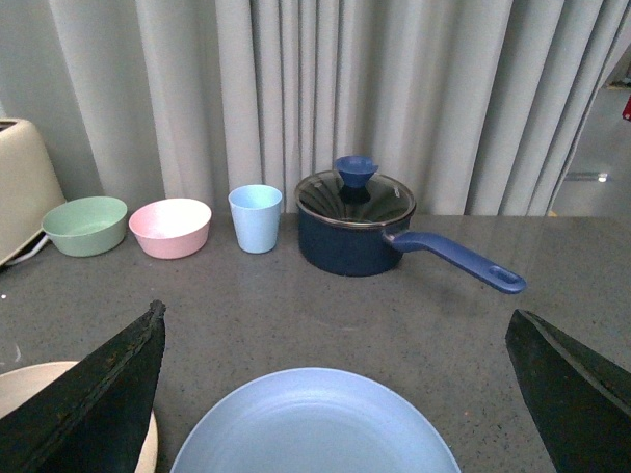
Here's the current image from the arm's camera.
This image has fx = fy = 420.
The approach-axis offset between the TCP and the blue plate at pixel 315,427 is 6.0 in.
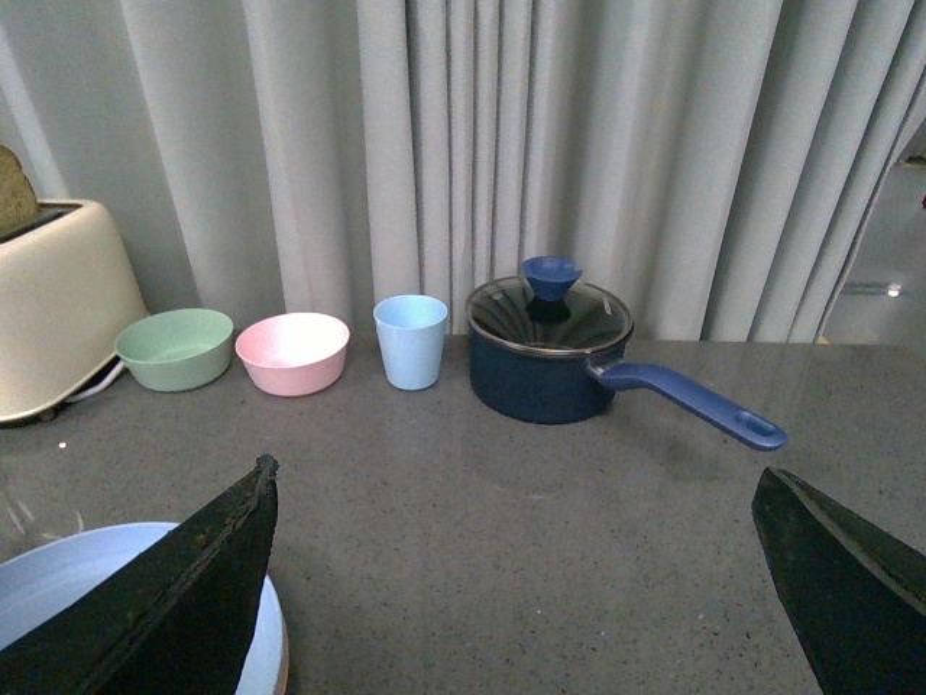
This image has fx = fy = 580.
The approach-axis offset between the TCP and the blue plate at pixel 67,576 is 7.0 in.
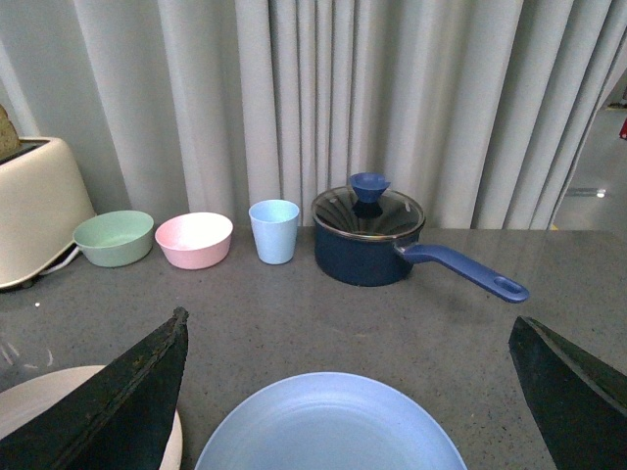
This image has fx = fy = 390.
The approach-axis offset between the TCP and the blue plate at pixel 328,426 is 6.1 in.
